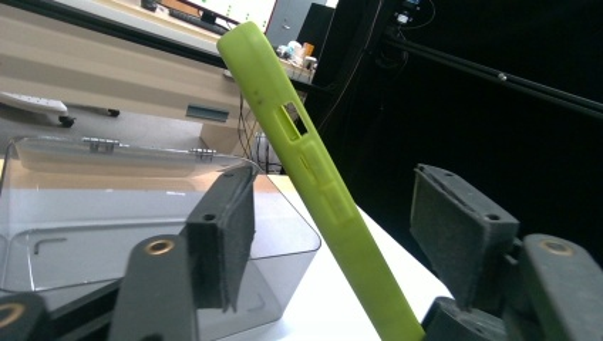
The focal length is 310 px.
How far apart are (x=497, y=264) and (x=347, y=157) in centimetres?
168.8

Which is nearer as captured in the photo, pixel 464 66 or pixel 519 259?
pixel 519 259

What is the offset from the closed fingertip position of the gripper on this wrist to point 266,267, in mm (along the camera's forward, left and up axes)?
(137, 39, -72)

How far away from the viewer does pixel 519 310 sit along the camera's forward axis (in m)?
0.069

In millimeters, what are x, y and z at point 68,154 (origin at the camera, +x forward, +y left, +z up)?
(280, 213, 15)

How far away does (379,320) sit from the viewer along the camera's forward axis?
104 millimetres

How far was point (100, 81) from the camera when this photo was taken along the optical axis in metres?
1.242

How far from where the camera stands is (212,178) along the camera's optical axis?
1.266 feet

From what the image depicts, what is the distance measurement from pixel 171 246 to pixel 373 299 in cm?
6.9

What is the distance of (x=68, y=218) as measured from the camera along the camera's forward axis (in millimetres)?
324

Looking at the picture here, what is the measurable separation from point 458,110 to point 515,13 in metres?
0.373

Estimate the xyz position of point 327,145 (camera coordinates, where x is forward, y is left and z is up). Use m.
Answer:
(1.632, -0.135, 0.131)

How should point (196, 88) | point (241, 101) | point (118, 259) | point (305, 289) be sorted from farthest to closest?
point (241, 101)
point (196, 88)
point (305, 289)
point (118, 259)

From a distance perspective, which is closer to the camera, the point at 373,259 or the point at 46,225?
the point at 373,259

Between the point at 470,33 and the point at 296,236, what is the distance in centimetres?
124.9

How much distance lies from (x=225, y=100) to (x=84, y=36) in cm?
61.7

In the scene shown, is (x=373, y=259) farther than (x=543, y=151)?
No

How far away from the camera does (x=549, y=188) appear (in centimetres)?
102.0

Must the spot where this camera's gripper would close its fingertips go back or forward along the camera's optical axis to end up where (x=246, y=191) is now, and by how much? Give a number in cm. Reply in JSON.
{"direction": "back", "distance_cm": 2.7}

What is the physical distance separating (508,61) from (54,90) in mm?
1684

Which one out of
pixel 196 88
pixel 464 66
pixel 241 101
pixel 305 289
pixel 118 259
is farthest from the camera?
pixel 241 101

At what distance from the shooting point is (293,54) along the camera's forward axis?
6.313 feet

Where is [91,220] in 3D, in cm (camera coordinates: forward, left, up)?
(33.3, 22.9, -5.5)

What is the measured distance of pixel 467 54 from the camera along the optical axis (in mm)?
1196

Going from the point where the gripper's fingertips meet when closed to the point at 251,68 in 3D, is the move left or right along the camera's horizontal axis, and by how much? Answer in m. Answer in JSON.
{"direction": "left", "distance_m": 0.025}

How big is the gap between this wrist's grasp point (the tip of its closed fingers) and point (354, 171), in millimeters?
1641

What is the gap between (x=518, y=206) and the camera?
1.090 metres
